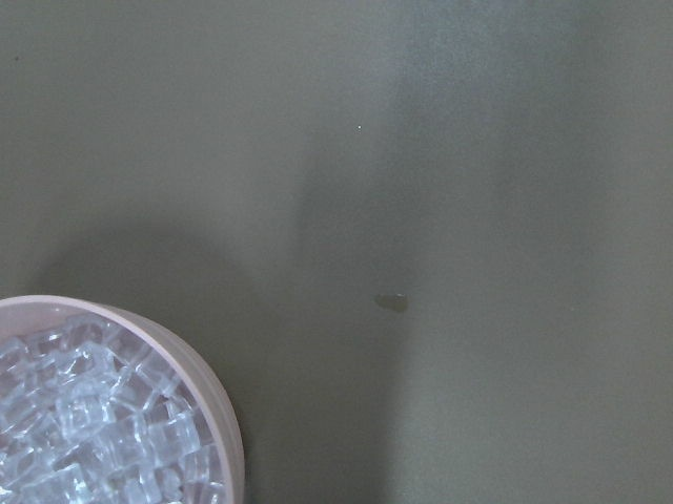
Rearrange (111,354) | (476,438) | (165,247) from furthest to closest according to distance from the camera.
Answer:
(165,247), (476,438), (111,354)

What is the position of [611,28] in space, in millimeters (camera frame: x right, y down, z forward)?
(170, -138, 301)

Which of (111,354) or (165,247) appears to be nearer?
(111,354)

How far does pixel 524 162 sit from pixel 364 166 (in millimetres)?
100

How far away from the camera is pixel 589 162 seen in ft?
0.98

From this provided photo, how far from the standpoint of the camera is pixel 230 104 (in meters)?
0.33

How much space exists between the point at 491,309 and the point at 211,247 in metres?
0.19

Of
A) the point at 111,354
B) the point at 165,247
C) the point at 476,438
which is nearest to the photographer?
the point at 111,354

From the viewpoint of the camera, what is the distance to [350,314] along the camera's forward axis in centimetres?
31.7

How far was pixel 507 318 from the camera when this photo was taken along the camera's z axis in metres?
0.30

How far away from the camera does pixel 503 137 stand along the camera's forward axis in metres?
0.31

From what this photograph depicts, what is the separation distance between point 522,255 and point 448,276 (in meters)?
0.05

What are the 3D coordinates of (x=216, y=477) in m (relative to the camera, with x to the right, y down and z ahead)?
(-0.069, 0.128, 0.274)

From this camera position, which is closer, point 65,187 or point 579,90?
point 579,90

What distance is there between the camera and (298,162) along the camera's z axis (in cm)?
32.5

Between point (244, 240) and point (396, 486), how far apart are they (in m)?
0.19

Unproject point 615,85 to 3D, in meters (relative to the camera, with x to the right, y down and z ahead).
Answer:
(0.172, -0.102, 0.299)

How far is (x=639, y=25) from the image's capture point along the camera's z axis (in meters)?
0.30

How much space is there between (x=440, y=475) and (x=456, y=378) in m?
0.06

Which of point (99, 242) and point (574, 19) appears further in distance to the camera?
point (99, 242)

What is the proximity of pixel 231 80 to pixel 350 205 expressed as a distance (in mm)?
120

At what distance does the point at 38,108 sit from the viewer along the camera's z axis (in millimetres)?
354

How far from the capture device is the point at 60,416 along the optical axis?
27.8 cm
